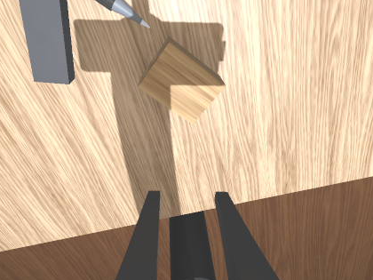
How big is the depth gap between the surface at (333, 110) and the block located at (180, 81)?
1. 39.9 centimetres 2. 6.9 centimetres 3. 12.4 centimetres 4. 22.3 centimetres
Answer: 2
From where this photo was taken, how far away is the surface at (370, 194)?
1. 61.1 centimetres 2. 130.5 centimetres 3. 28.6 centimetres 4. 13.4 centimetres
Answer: 2
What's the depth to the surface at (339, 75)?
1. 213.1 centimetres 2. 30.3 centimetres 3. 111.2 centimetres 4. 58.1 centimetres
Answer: 2
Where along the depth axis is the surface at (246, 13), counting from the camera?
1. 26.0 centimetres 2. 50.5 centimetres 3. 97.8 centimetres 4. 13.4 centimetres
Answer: 1
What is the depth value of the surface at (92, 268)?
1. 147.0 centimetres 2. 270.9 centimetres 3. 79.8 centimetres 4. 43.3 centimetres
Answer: 1
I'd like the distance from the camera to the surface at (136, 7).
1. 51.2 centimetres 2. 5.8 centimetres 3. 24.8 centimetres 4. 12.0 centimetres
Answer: 3
